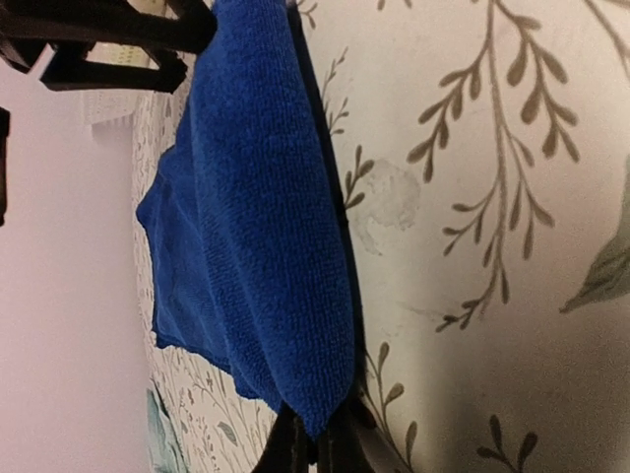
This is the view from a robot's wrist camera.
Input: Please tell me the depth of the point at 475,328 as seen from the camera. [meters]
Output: Roughly 0.06 m.
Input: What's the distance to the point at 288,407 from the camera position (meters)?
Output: Roughly 0.08 m.
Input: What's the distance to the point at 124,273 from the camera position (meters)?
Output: Roughly 0.55 m.
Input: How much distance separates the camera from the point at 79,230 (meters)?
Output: Roughly 0.52 m.
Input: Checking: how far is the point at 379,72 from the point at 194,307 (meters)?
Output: Roughly 0.15 m.
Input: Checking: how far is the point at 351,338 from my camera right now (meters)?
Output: Roughly 0.08 m.
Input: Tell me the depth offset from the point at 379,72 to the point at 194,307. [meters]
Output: Roughly 0.09 m.
